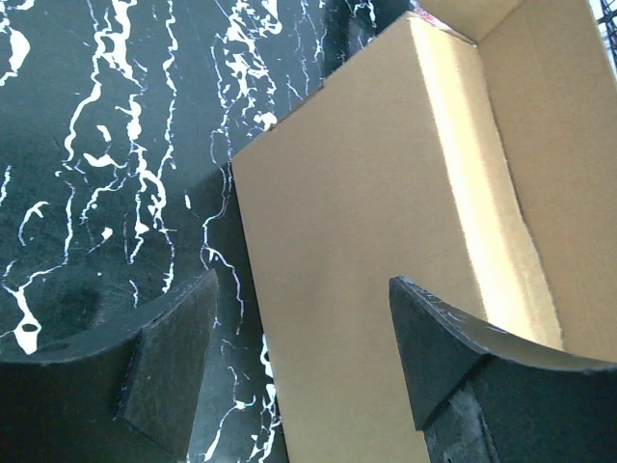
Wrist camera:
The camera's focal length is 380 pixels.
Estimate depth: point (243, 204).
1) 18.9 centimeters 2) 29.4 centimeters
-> 2)
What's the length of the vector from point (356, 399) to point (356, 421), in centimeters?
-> 1.4 centimeters
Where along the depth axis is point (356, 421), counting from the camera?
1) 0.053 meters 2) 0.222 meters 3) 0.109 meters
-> 2)
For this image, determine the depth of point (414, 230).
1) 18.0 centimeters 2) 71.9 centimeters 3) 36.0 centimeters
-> 1)
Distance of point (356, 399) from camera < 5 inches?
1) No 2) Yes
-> 1)
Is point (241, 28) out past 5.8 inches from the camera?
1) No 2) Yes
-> 2)
